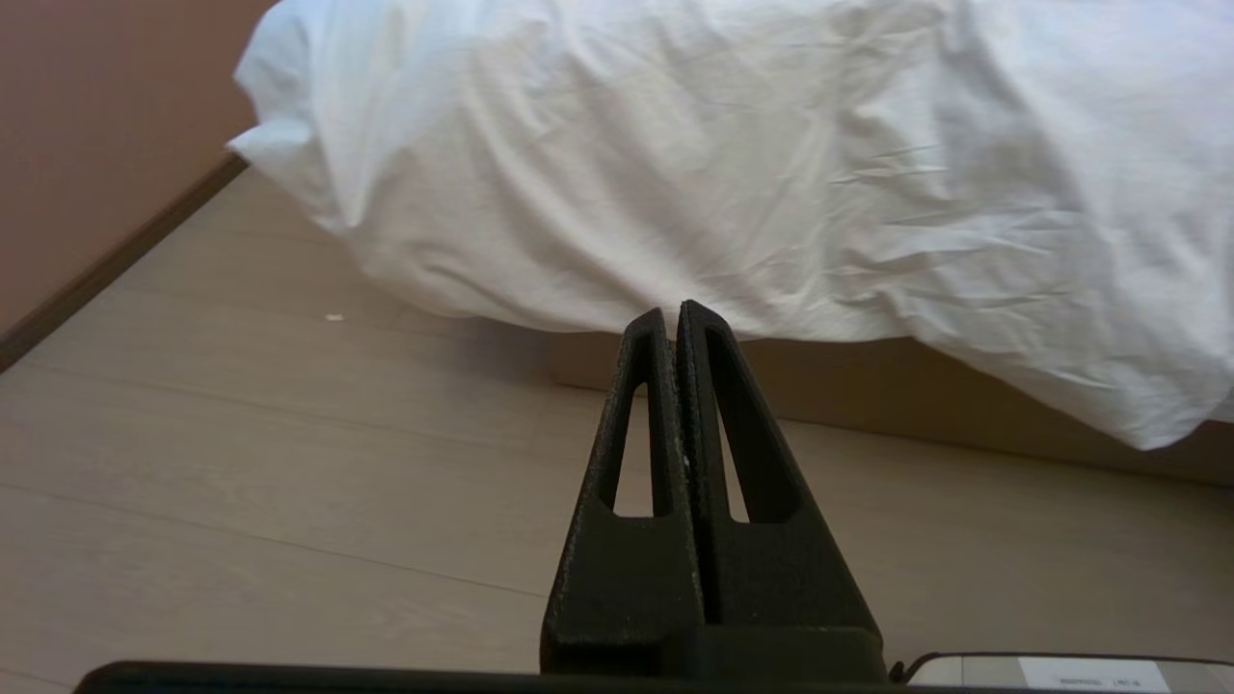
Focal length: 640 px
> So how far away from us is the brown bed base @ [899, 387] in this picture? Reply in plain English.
The camera is 84.9 centimetres from the brown bed base @ [899, 387].
